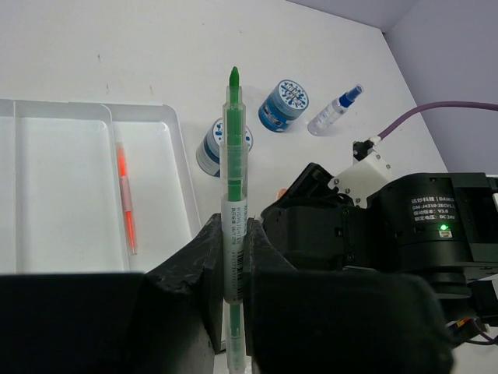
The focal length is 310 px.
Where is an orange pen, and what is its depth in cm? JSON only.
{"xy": [121, 161], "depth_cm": 40.7}
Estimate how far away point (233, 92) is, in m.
0.11
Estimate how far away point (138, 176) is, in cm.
41.2
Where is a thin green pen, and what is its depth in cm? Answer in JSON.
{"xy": [234, 144], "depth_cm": 10.3}
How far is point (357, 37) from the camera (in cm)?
84.1
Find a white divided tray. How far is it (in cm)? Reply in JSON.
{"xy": [63, 222], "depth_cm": 35.1}
